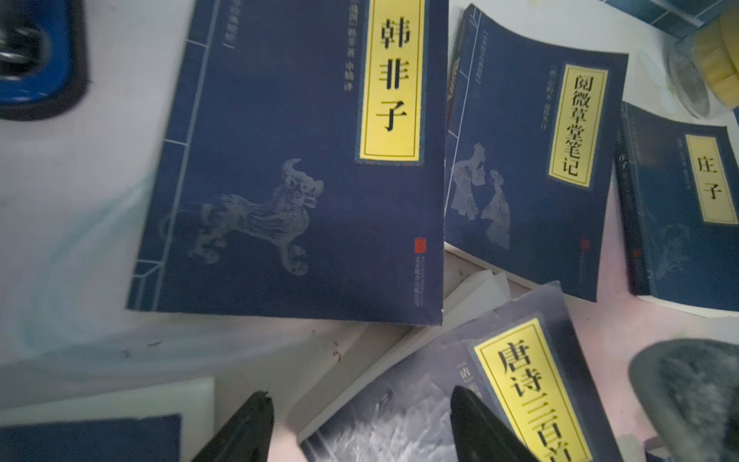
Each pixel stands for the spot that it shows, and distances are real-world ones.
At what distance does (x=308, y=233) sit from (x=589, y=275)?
189 millimetres

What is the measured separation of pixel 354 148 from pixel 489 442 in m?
0.12

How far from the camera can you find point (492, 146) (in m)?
0.17

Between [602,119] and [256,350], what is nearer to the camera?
[256,350]

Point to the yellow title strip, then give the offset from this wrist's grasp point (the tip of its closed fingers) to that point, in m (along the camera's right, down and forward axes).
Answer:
(531,395), offset (0.082, 0.016, 0.029)

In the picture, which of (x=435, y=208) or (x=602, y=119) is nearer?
(x=435, y=208)

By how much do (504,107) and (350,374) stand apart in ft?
0.63

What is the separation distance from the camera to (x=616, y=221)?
0.772 ft

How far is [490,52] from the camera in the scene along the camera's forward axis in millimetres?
190

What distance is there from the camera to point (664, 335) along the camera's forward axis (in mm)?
230

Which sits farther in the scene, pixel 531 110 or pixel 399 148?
pixel 531 110

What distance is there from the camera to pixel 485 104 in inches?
7.05

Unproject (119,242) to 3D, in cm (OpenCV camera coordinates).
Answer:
(-9.7, -0.2, 10.4)

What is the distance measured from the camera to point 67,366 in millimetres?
92

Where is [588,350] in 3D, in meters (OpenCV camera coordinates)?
(0.169, 0.071, 0.192)

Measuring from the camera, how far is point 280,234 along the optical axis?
11.7 cm

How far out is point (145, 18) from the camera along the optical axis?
0.12 metres

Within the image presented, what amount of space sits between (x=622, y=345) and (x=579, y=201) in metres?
0.12
